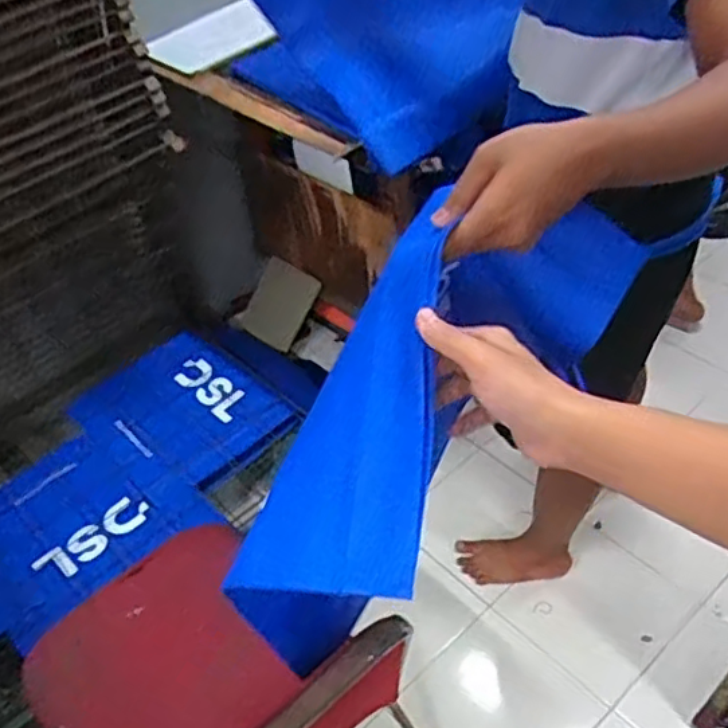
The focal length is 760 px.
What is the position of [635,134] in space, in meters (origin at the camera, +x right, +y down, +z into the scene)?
(0.192, -0.161, 0.549)

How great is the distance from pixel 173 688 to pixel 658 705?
2.905ft

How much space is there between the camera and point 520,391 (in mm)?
455

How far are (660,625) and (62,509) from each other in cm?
128.6

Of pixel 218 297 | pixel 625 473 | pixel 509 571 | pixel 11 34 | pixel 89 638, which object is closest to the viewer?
pixel 625 473

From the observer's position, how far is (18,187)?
157.5 centimetres

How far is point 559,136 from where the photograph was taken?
1.744 ft

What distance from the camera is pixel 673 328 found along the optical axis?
2054 millimetres

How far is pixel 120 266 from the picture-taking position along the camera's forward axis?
1.892 metres

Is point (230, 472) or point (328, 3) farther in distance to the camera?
point (230, 472)

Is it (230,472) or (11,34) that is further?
(230,472)

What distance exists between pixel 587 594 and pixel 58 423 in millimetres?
1311

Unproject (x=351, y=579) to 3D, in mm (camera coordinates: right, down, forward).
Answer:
(-8, 139, 478)

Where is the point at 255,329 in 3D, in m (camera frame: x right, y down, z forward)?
(-0.306, -0.093, 2.175)

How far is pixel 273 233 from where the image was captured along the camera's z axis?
2066 mm

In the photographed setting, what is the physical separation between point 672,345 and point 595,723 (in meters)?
1.074

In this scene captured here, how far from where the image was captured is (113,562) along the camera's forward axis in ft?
5.076

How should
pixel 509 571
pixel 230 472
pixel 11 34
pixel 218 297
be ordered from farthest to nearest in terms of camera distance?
pixel 218 297 > pixel 230 472 > pixel 509 571 > pixel 11 34

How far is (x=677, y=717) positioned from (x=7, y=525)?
142.3 cm

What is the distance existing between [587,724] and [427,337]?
1192 mm

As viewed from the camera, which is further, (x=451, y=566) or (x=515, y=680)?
(x=451, y=566)

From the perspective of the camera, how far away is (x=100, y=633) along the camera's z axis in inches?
43.71

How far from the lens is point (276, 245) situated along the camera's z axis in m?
2.087
